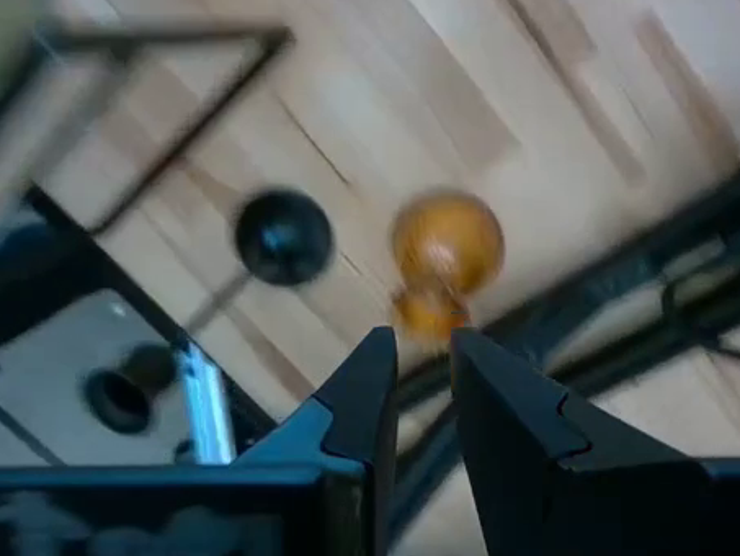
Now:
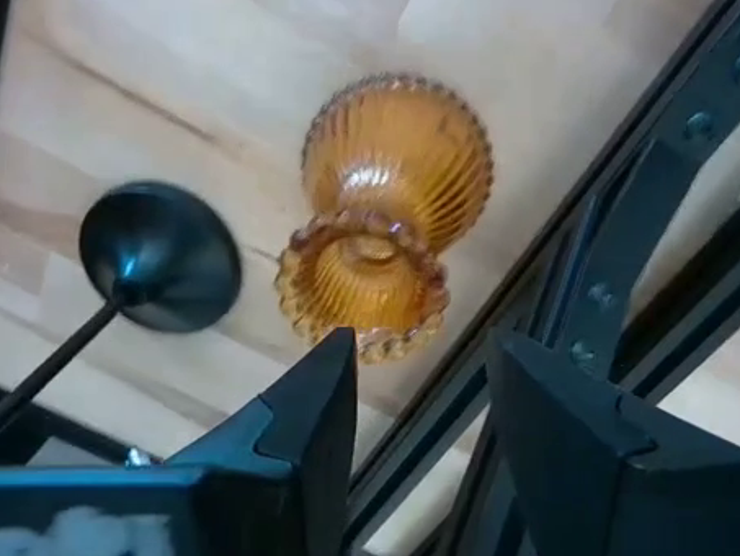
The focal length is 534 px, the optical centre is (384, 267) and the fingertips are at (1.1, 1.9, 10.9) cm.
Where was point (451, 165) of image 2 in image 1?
[477, 248]
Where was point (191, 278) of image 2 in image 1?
[304, 260]
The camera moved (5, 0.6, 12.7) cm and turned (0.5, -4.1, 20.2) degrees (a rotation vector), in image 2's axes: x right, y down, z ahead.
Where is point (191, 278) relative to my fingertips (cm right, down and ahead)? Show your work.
Match in image 1: (304, 260)
Lens distortion: small
Without the rotation = (304, 260) rotated by (-0.5, 4.1, -20.2) degrees = (345, 286)
Parallax in x = 345 - 191 = 154 px
Pixels from centre = 345 - 384 = -39 px
Depth = (focal length × move right - pixels from centre × move ahead) / parallax = (534 × 5 - (-39) × 12.7) / 154 = (2670 - (-495.3)) / 154 = 3165.3 / 154 = 20.6 cm
Right of the camera = (x - centre x) × depth / focal length = (191 - 384) × 20.6 / 534 = -7.4 cm
Down from the camera = (y - centre y) × depth / focal length = (278 - 267) × 20.6 / 534 = 0.4 cm
Offset = (right, down, depth) - fingertips = (-7.4, 0.4, 20.6) - (1.1, 1.9, 10.9) = (-8.5, -1.5, 9.7) cm
Between the fingers? no
